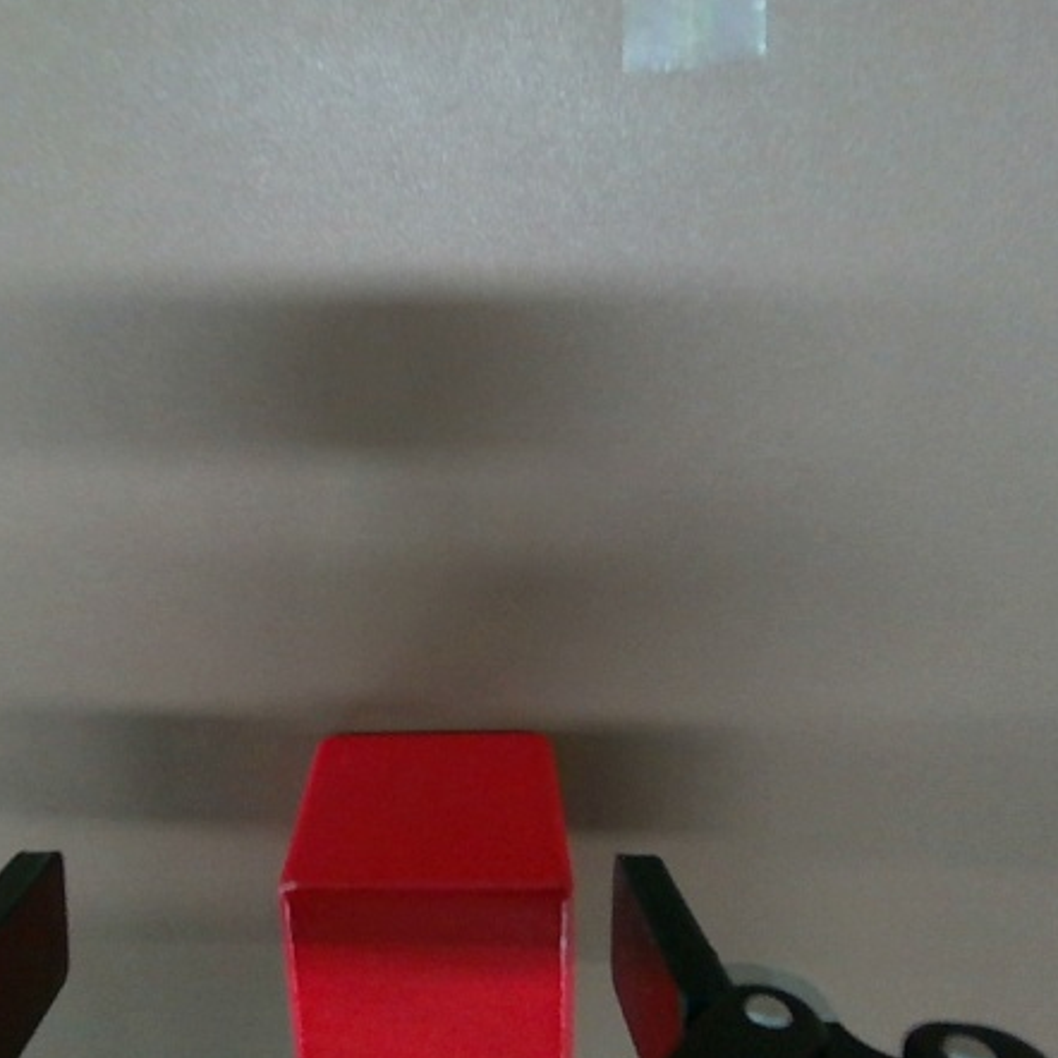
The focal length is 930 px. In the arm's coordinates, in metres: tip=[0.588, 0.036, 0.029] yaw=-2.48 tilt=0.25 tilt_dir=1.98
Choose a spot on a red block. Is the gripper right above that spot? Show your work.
Red block: at (427, 898)
Going straight down, the gripper lands at: (341, 875)
Gap right in the picture ≈ 0.015 m
Gap up in the picture ≈ 0.005 m, ignoring height (the point only appears below the landing spot because of the viewpoint)
Picture right, in the arm's axes = (cos(yaw), sin(yaw)) = (cos(-2.48), sin(-2.48)) = (-0.789, -0.614)
Picture up, in the arm's axes = (-sin(yaw), cos(yaw)) = (0.614, -0.789)
Move = gap right × picture right + gap up × picture up = 0.015 × (-0.789, -0.614) + 0.005 × (0.614, -0.789) = (-0.009, -0.013) m
Goal = tip + move = (0.588, 0.036) + (-0.009, -0.013) = (0.579, 0.023) m
Distance to move = √((-0.009)² + (-0.013)²) = 0.016 m
Lined up (within 0.02 m)? 0.016 < 0.02, so yes
